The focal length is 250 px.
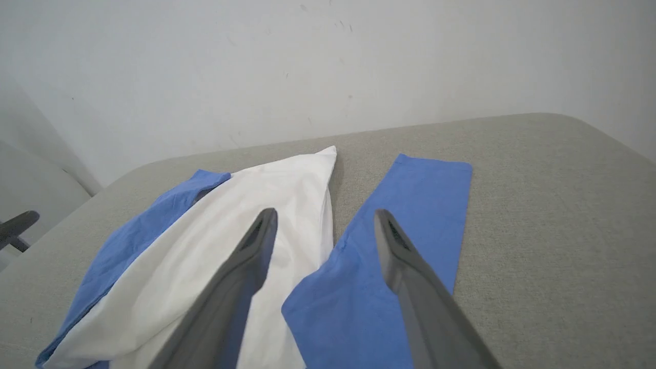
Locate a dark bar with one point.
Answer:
(16, 225)

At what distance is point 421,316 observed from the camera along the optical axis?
6.4cm

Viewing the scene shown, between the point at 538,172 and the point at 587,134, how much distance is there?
183 millimetres

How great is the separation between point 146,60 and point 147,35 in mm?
71

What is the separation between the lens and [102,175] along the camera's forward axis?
1.010 m

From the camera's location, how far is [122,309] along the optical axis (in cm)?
27.9

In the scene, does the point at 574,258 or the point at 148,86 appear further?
the point at 148,86

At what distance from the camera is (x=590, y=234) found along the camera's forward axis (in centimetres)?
23.3

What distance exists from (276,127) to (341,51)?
0.921 feet

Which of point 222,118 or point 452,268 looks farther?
point 222,118

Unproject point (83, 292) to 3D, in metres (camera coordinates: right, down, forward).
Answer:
(-0.290, 0.131, 0.293)

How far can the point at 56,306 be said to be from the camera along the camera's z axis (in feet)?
1.045

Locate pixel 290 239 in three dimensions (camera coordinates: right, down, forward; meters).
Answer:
(-0.040, 0.065, 0.297)

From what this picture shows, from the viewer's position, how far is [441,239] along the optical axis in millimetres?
260

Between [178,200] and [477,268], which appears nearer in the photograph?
[477,268]

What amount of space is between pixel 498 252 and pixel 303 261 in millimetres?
194

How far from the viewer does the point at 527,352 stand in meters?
0.179

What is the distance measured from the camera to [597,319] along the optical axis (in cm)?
18.1
